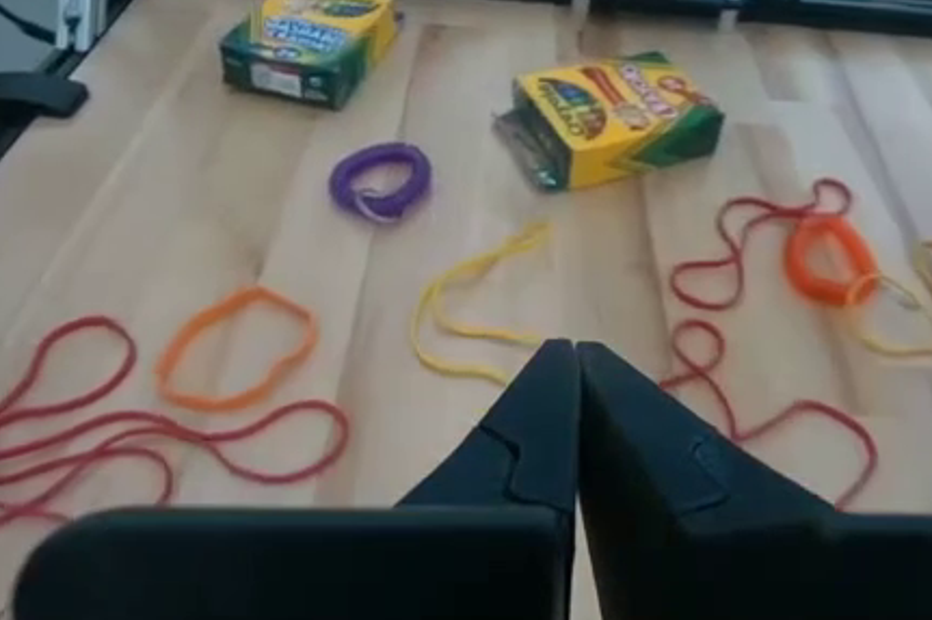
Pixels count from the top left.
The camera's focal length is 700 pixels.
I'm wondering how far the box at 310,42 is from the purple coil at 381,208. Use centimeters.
13.2 centimeters
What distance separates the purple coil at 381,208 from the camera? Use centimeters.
34.6 centimeters
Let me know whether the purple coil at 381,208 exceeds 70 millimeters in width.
no
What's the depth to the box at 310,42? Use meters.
0.411 meters
